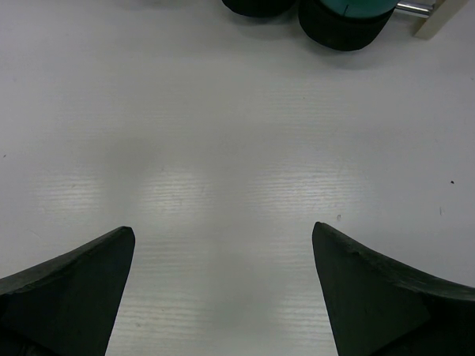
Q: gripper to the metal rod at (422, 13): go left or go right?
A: Measured against the claw, the metal rod at (422, 13) lies right.
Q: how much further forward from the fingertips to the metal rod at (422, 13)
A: Ignoring sideways offset, the metal rod at (422, 13) is ahead of the fingertips along the gripper's pointing direction by 207 millimetres.
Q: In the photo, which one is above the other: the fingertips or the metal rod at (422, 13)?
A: In the photo, the metal rod at (422, 13) is above the fingertips.
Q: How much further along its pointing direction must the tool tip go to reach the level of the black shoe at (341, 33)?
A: Counting only the direction the gripper points, the black shoe at (341, 33) is ahead of the jaw tips by 167 millimetres.
